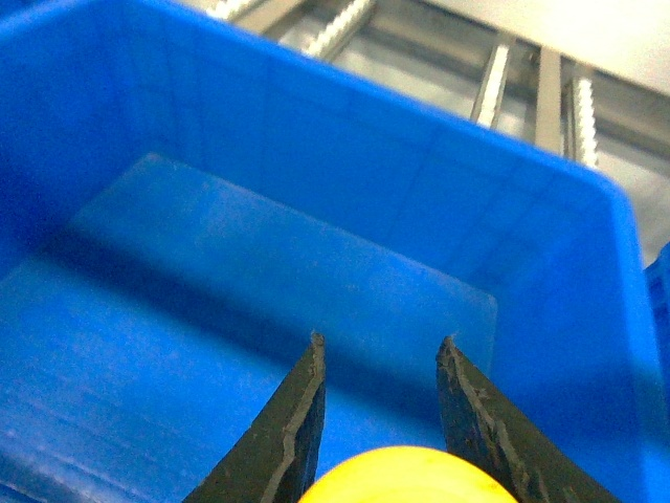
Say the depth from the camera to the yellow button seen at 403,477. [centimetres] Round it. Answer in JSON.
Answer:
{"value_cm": 6}
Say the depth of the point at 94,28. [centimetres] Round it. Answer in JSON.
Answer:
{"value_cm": 31}
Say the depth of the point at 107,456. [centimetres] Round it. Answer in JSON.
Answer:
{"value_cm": 28}
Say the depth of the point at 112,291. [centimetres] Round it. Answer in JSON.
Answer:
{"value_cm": 34}
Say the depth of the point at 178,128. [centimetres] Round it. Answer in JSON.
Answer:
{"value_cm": 39}
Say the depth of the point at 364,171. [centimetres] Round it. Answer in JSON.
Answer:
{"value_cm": 35}
